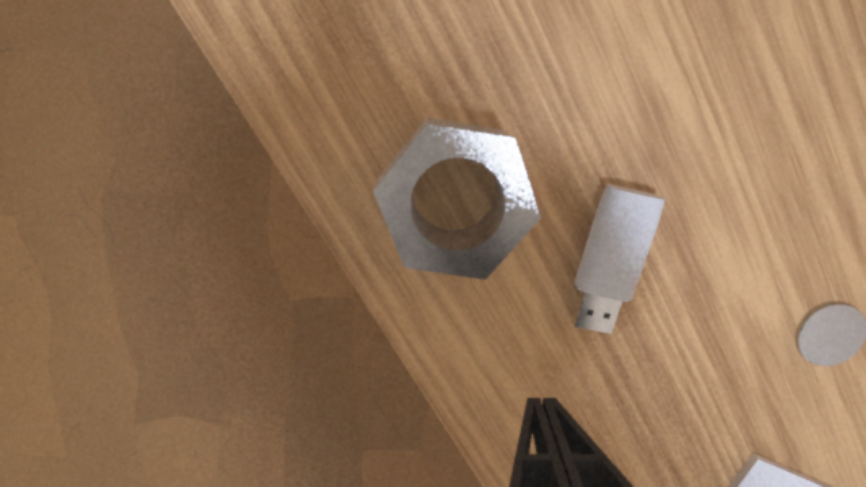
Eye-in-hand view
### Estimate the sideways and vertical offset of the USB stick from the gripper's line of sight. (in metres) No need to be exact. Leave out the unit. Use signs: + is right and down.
(+0.02, -0.04)

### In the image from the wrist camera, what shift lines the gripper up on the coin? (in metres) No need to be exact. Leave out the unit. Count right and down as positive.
(+0.10, -0.01)

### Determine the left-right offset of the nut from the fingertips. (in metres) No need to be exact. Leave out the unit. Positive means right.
-0.02

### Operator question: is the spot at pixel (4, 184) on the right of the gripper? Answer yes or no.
no

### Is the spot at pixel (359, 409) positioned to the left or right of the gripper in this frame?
left

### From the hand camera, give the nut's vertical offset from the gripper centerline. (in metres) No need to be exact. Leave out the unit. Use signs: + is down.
-0.04

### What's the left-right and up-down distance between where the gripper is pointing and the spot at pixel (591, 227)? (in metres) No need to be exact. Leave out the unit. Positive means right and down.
(+0.02, -0.04)

